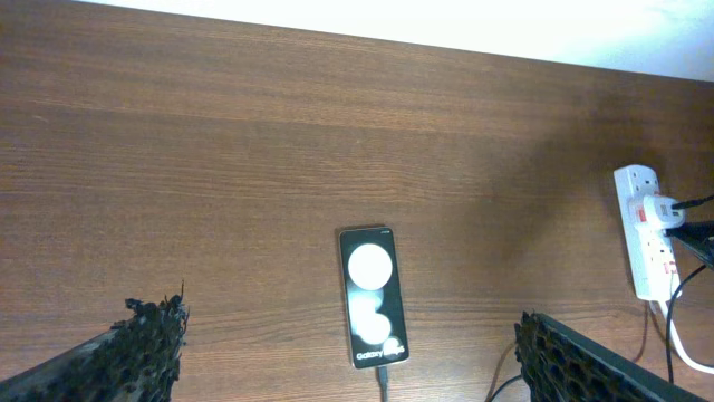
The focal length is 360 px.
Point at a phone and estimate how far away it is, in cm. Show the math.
Pixel: (370, 273)
Opposite edges: (363, 229), (381, 364)
Apparent size = sqrt((381 - 363)**2 + (364 - 229)**2) = 136 px
Physical size ~ 16.5 cm
Distance from the camera = focal length * physical size / apparent size = 360 * 16.5 / 136 = 43.7 cm
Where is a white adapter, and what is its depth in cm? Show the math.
Pixel: (650, 217)
Opposite edges: (643, 166), (668, 298)
Apparent size = sqrt((668 - 643)**2 + (298 - 166)**2) = 134 px
Physical size ~ 20.4 cm
Distance from the camera = focal length * physical size / apparent size = 360 * 20.4 / 134 = 54.8 cm
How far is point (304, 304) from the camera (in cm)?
43.5
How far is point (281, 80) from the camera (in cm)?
49.7
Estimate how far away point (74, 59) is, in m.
0.441
